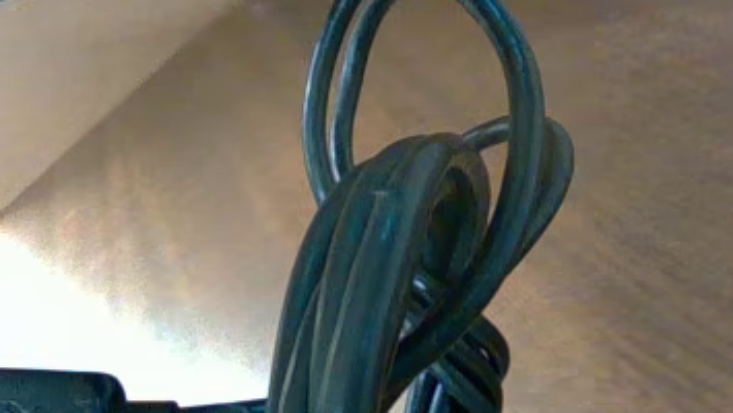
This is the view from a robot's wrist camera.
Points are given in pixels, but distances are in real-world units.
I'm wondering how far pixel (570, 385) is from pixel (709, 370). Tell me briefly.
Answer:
Looks like 5.0 centimetres.
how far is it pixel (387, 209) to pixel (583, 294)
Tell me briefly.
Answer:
22.7 centimetres
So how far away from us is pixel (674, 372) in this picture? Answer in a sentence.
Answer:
It's roughly 25.1 centimetres from the lens.
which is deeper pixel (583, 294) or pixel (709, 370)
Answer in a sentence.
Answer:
Pixel (583, 294) is deeper.
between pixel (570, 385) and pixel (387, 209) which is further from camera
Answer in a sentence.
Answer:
Pixel (570, 385) is the farther one.
